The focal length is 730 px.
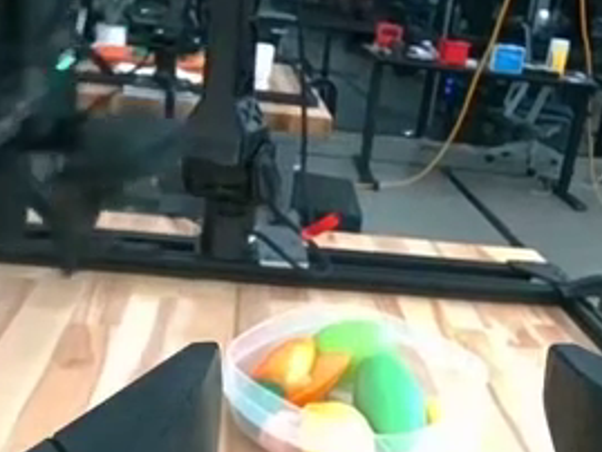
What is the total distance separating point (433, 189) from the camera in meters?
4.310

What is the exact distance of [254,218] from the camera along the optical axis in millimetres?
754

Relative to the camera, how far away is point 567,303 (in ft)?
2.494

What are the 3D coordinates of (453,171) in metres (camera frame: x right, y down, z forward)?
(1.000, -0.356, 4.725)

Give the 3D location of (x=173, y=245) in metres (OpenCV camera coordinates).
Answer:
(-0.133, 0.020, 0.774)

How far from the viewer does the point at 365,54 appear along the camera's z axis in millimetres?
4196

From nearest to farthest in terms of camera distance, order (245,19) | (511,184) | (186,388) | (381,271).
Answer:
(186,388) < (245,19) < (381,271) < (511,184)

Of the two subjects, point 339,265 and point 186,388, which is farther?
point 339,265

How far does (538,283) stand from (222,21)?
0.432 metres

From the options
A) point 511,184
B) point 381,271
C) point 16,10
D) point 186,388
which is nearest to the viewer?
point 186,388

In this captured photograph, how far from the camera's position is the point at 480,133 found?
470.0cm

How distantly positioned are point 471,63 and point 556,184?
3.702 ft

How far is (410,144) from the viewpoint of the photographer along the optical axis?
473.3cm

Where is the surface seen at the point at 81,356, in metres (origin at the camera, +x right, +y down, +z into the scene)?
(-0.169, 0.102, 0.567)

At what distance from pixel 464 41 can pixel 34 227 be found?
380.8cm

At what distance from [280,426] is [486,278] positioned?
420 mm

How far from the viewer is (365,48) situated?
4.236 metres

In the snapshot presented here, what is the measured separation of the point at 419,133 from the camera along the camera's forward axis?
471.3 centimetres

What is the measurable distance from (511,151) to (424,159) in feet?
1.912

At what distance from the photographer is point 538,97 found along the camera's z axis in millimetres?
4564

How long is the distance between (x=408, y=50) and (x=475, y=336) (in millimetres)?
3799

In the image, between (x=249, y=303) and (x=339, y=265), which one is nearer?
(x=249, y=303)
